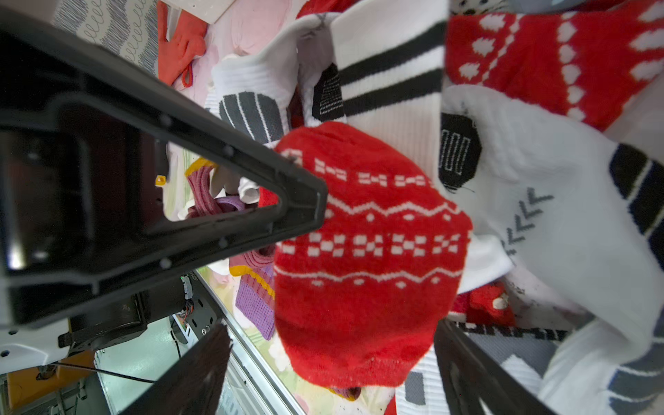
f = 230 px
Is the red knit sock at (366, 251) on the left or right of the gripper as seen in the photo? Tell me briefly. Should be right.
In the image seen by the wrist camera, must the arm shift upward or downward to aim at the red knit sock at (366, 251)? Tell me briefly. Up, toward the red knit sock at (366, 251).
In the direction the gripper is pointing, how far off is the red knit sock at (366, 251)? Tell me briefly. Approximately 14 millimetres.
